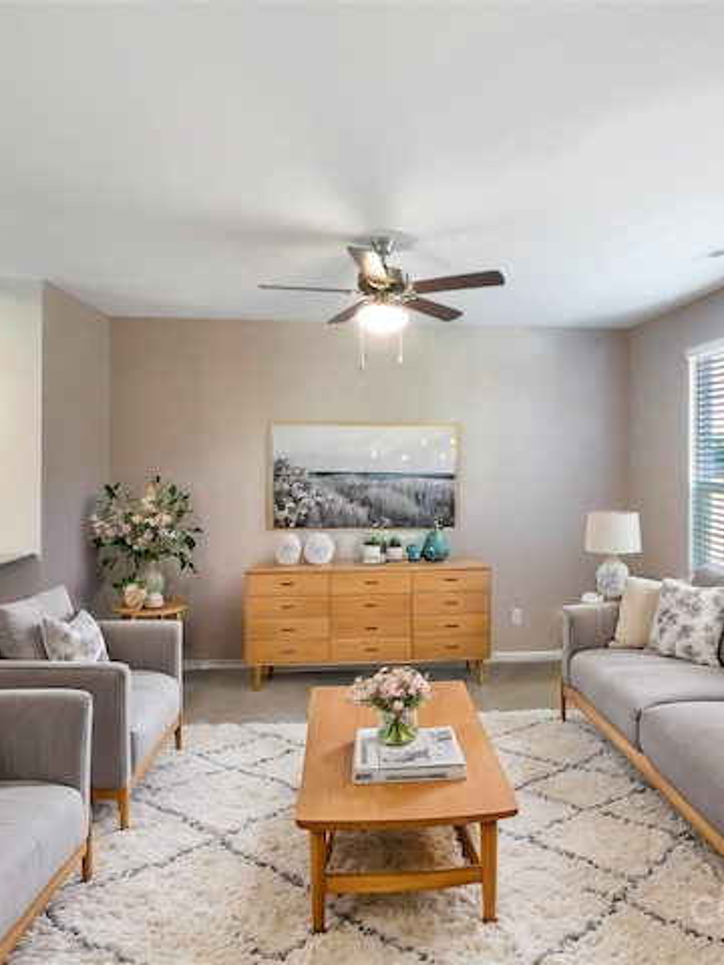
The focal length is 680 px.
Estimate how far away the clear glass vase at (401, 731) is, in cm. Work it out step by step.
Opposite edges: (377, 729), (419, 729)
True size: about 16.1 cm
Size in pixels = 419 - 377 = 42 px
Depth = focal length * true size / size in pixels = 680 * 16.1 / 42 = 260.7 cm
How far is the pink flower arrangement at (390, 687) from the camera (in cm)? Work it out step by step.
Opposite edges: (350, 691), (430, 689)
True size: about 30.6 cm
Size in pixels = sqrt((430 - 350)^2 + (691 - 689)^2) = 80 px
Depth = focal length * true size / size in pixels = 680 * 30.6 / 80 = 260.1 cm
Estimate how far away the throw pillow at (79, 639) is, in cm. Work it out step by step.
Opposite edges: (41, 636), (104, 636)
True size: about 27.8 cm
Size in pixels = 104 - 41 = 63 px
Depth = focal length * true size / size in pixels = 680 * 27.8 / 63 = 300.1 cm
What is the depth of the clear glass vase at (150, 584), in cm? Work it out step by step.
Opposite edges: (149, 562), (157, 608)
True size: about 31.8 cm
Size in pixels = sqrt((157 - 149)^2 + (608 - 562)^2) = 47 px
Depth = focal length * true size / size in pixels = 680 * 31.8 / 47 = 460.1 cm
